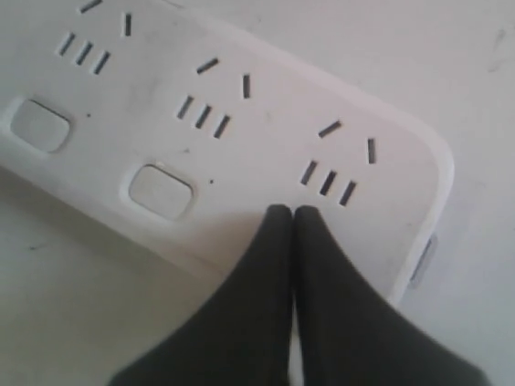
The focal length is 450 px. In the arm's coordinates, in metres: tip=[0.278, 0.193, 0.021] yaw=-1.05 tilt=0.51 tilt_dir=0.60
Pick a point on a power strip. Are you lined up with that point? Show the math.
Power strip: at (257, 103)
Spot straight below the gripper: (290, 259)
Error right in the image ≈ -0.010 m
Error up in the image ≈ 0.045 m
Image right, in the arm's axes = (cos(yaw), sin(yaw)) = (cos(-1.05), sin(-1.05)) = (0.498, -0.867)
Image up, in the arm's axes = (-sin(yaw), cos(yaw)) = (0.867, 0.498)
Move = error right · image right + error up · image up = -0.010 · (0.498, -0.867) + 0.045 · (0.867, 0.498) = (0.034, 0.031) m
Target = tip + move = (0.278, 0.193) + (0.034, 0.031) = (0.312, 0.224) m
Length of the move = √(0.034² + 0.031²) = 0.046 m
Lined up (within 0.02 m)? 0.046 ≥ 0.02, so no
